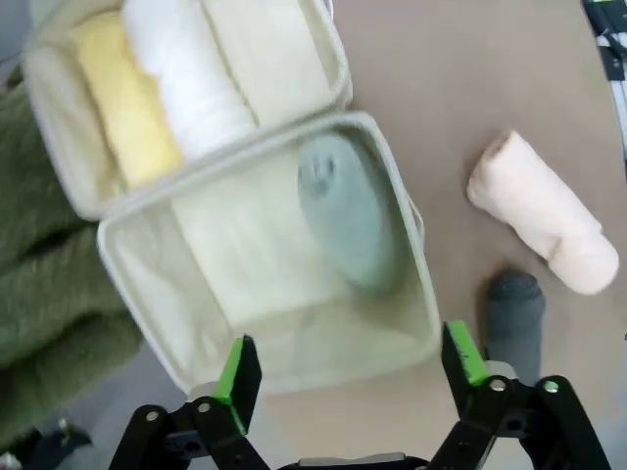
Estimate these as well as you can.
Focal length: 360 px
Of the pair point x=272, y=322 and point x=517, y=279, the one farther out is point x=272, y=322.
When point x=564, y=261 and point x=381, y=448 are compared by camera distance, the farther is point x=381, y=448.
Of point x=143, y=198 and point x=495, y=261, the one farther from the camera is point x=495, y=261.
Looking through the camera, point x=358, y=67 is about 345 millimetres away.
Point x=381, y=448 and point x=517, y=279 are 375 millimetres apart.
